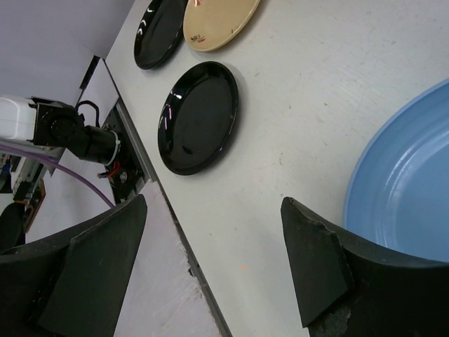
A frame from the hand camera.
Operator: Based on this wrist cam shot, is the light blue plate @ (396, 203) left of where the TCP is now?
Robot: no
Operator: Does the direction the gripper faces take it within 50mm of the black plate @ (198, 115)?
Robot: no
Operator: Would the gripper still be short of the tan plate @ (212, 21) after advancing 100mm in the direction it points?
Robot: yes
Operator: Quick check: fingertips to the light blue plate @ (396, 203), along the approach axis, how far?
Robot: 25mm
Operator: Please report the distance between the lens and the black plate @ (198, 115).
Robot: 365mm
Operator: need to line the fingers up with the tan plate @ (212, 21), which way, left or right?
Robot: left
